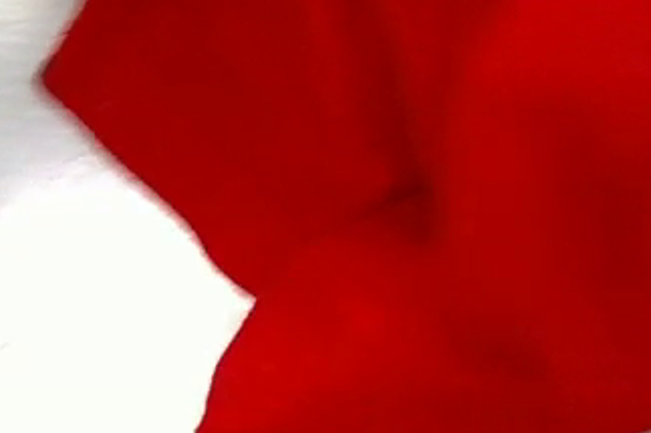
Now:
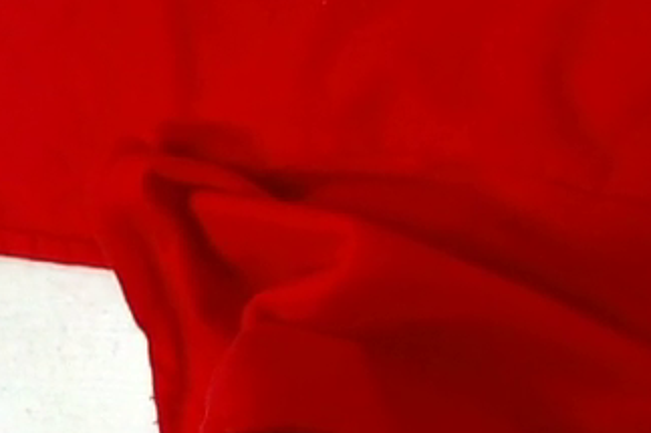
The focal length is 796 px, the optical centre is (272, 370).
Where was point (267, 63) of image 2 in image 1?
out of view
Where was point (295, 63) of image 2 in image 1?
out of view
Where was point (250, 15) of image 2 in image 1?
out of view
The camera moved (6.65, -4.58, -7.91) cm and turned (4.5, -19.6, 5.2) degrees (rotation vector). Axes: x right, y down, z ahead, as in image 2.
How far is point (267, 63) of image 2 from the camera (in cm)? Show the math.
Match in image 1: out of view, so can't triangulate
Estimated depth ≈ 20.8 cm
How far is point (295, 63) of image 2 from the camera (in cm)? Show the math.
Match in image 1: out of view, so can't triangulate
Estimated depth ≈ 20.4 cm
